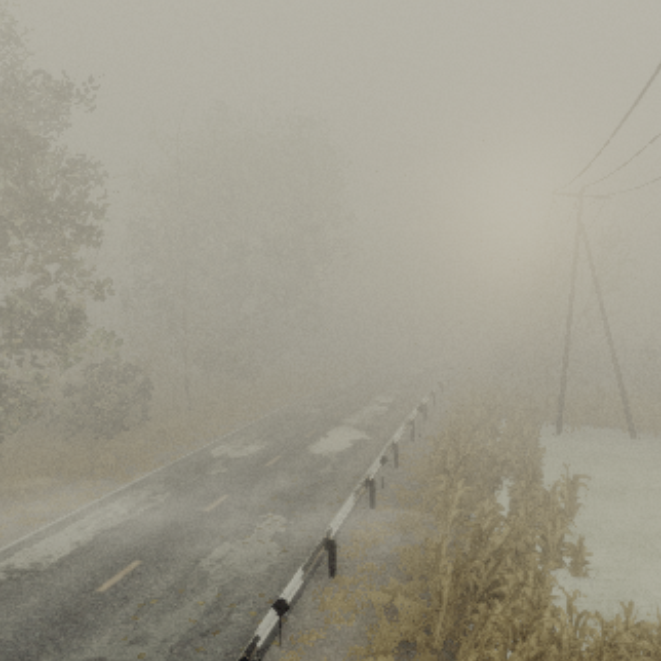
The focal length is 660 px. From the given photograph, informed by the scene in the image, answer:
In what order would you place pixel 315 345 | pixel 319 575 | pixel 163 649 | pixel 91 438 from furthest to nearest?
pixel 315 345, pixel 91 438, pixel 319 575, pixel 163 649

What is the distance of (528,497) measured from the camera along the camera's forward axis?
18.3 m

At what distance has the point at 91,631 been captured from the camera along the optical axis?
41.7 feet

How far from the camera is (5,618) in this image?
13.4 meters

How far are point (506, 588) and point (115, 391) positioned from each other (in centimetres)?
2157

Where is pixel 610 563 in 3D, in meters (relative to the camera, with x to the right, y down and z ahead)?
(7.60, 6.34, 16.77)

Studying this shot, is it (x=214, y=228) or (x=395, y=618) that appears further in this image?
(x=214, y=228)

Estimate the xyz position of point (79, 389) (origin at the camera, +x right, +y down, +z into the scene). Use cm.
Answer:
(-1006, 244, 2978)

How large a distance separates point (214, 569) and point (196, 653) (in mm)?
3457

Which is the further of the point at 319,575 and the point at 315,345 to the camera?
the point at 315,345

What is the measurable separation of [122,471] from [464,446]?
1210 centimetres

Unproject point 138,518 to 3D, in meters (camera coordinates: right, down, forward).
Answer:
(-4.90, 5.03, 18.92)

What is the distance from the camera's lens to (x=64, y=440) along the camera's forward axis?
28540mm

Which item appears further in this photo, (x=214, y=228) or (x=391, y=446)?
(x=214, y=228)

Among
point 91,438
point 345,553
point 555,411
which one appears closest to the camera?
point 345,553

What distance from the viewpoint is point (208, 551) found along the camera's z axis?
16.3 metres

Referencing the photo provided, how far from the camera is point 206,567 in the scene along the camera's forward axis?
607 inches

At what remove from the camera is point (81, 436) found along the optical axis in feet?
94.3

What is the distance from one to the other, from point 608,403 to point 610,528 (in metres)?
15.6
